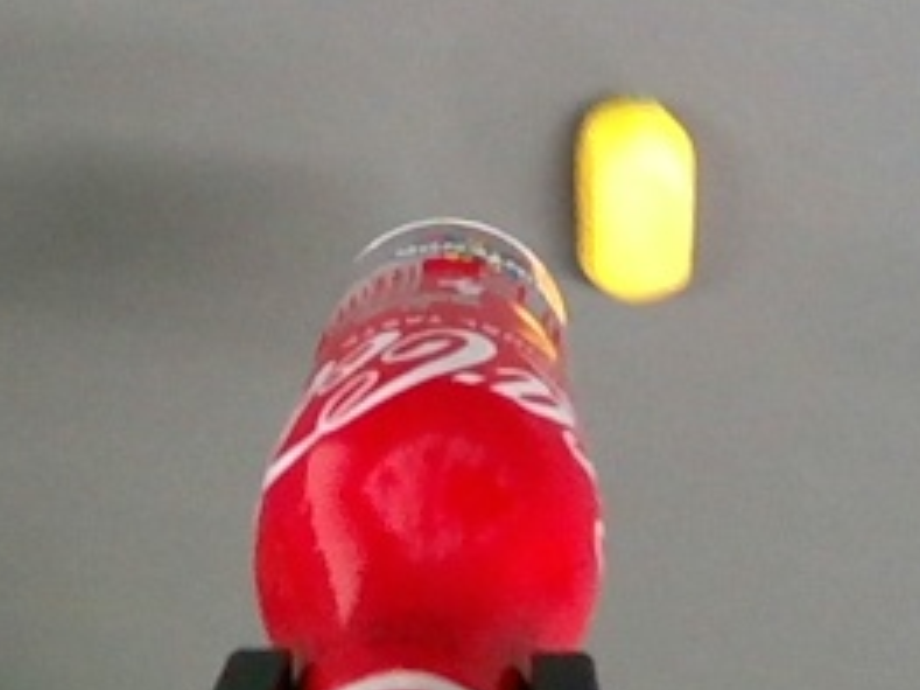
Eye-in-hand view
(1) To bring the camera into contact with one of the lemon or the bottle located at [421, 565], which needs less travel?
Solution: the bottle
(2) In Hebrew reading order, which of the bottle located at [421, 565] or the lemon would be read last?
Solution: the bottle
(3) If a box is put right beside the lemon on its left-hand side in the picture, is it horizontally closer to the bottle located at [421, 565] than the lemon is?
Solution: yes
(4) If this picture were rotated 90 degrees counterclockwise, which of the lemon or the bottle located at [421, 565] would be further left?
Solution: the lemon
